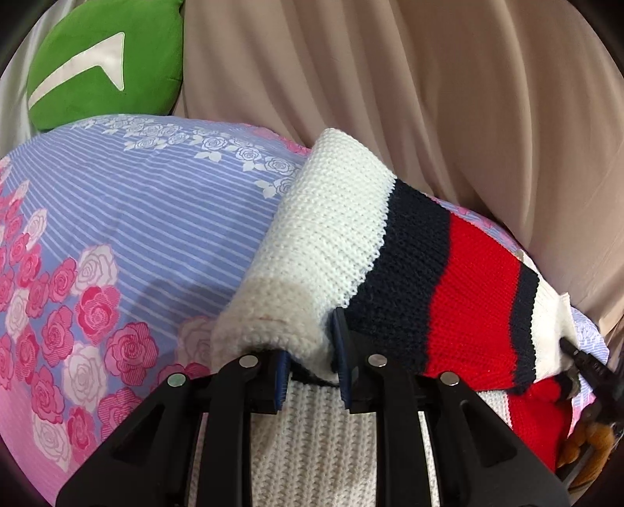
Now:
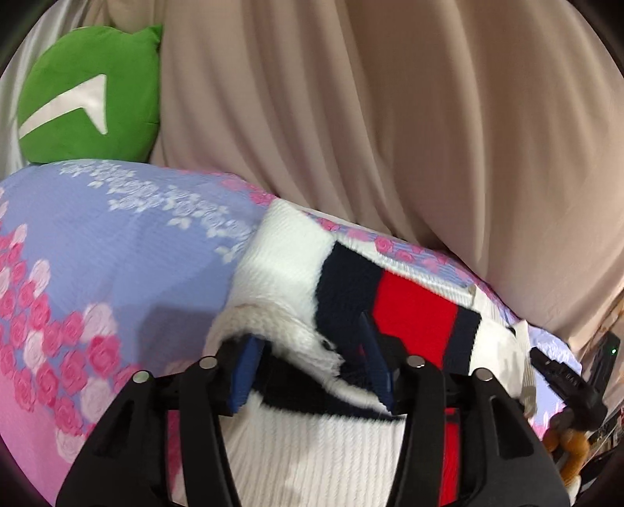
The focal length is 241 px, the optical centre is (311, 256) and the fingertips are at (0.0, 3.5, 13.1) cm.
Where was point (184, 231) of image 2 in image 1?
[214, 163]
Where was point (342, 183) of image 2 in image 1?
[383, 135]
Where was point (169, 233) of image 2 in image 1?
[195, 166]
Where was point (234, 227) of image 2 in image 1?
[275, 163]
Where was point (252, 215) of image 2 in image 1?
[292, 158]
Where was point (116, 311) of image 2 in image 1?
[120, 254]
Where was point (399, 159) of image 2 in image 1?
[443, 111]
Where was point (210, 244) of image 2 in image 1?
[247, 177]
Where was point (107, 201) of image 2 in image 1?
[122, 143]
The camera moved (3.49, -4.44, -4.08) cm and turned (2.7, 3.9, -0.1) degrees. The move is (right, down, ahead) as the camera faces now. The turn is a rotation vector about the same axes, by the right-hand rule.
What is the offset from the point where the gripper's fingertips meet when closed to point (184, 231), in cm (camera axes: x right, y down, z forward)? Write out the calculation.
Same point in image 1: (214, 163)
Lens distortion: too large to triangulate
Estimated depth ≈ 22.3 cm
Right of the camera ≈ -13.0 cm
Down from the camera ≈ -2.6 cm
Offset = (right, down, depth) - fingertips = (-13.0, -2.6, 22.3) - (0.0, 3.5, 13.1) = (-13.0, -6.1, 9.2) cm
Between the fingers? no
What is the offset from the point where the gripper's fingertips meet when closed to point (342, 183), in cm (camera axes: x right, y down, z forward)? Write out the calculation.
Same point in image 1: (383, 135)
Lens distortion: too large to triangulate
Estimated depth ≈ 34.0 cm
Right of the camera ≈ 4.6 cm
Down from the camera ≈ -10.7 cm
Offset = (right, down, depth) - fingertips = (4.6, -10.7, 34.0) - (0.0, 3.5, 13.1) = (4.6, -14.2, 20.9) cm
Between the fingers? no
